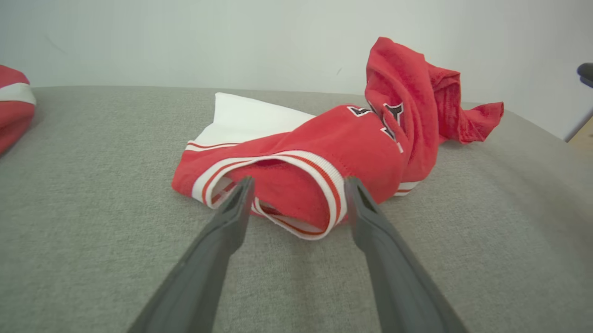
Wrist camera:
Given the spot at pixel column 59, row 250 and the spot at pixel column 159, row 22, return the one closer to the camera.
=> The spot at pixel column 59, row 250.
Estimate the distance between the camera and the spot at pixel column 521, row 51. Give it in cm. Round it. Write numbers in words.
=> Sixty-two centimetres.
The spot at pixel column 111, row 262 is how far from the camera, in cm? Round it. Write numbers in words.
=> Twelve centimetres.
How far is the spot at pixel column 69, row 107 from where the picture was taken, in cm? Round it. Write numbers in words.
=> Twenty-four centimetres.
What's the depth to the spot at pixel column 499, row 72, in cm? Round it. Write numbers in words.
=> Sixty-five centimetres.
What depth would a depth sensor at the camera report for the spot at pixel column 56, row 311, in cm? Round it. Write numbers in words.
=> Ten centimetres.
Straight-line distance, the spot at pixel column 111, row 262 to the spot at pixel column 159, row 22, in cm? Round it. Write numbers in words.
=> Forty-three centimetres.
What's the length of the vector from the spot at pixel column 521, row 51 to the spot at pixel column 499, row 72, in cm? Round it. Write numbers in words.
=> Eight centimetres.
